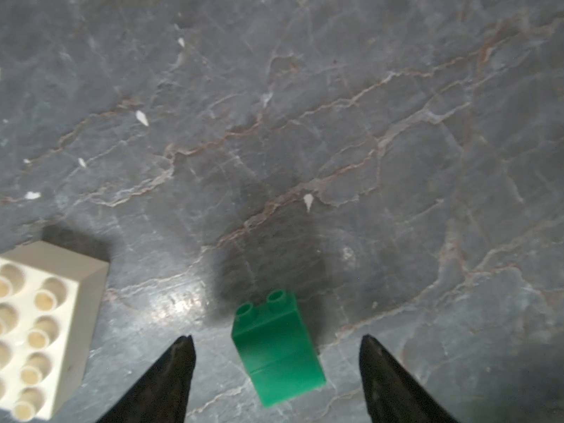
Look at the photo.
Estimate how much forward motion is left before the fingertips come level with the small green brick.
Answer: 0.6 cm
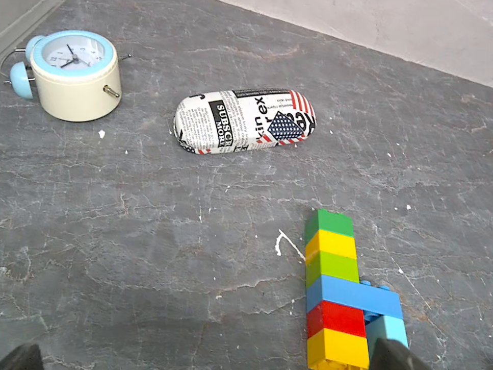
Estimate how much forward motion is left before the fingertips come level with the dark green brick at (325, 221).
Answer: 18.5 cm
